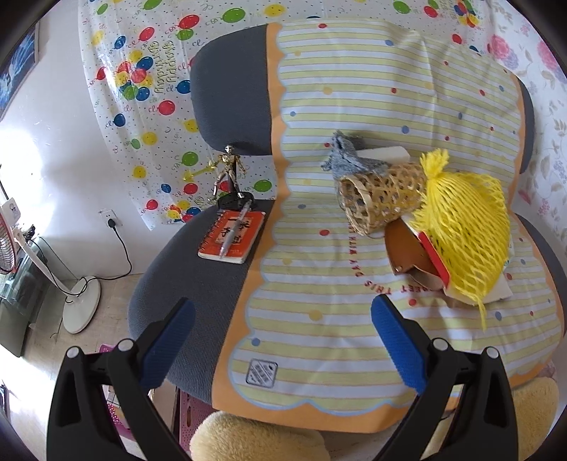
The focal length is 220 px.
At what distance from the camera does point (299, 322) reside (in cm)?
23.0

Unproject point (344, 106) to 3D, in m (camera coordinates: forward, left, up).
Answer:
(0.300, -0.101, 0.216)

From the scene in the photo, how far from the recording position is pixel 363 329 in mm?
207

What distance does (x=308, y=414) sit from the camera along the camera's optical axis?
0.159 metres

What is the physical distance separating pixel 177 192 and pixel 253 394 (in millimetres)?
620

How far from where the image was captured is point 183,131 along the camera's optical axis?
488mm

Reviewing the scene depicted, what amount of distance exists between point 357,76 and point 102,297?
4.500ft

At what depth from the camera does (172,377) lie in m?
0.197

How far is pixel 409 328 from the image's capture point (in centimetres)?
7.6

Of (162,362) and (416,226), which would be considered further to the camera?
(416,226)

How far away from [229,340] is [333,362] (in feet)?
0.381

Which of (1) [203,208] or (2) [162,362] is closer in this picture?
(2) [162,362]

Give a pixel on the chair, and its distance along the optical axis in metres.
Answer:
[198,283], 0.282 metres

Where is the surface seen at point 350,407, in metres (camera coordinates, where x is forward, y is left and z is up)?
(0.154, -0.064, -0.159)

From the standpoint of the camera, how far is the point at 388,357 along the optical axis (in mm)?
176

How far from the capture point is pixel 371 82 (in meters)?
0.264

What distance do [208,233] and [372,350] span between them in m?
0.291
